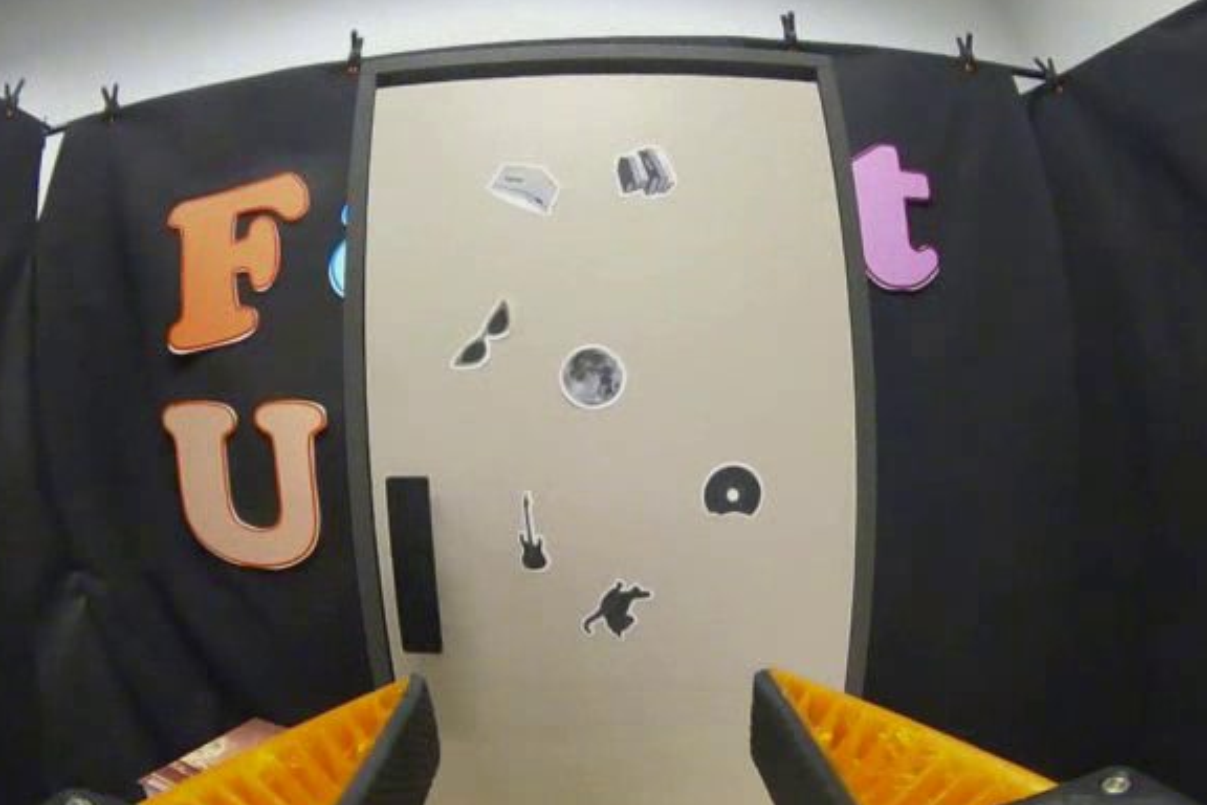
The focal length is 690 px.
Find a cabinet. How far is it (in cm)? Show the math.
Pixel: (608, 458)
Edge pixels: (370, 484), (875, 456)
Size in pixels = √((875 − 370)² + (484 − 456)²) = 506 px
Real size ≈ 35.8 cm
Distance from the camera = focal length × real size / size in pixels = 690 × 35.8 / 506 = 48.8 cm
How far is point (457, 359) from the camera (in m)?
0.462
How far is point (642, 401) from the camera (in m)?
0.464
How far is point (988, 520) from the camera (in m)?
1.008
